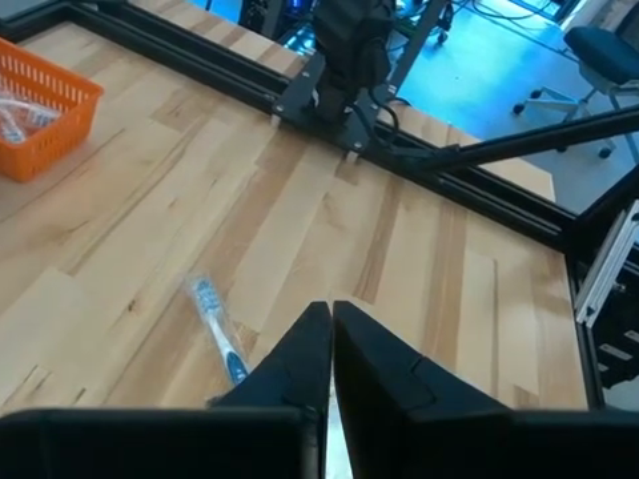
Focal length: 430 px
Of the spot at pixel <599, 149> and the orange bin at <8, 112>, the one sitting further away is the spot at pixel <599, 149>.
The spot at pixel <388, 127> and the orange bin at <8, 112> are 17.2 in apart.
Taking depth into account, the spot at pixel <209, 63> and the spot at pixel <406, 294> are 15.7 in apart.
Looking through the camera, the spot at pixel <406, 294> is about 17.5 in away.
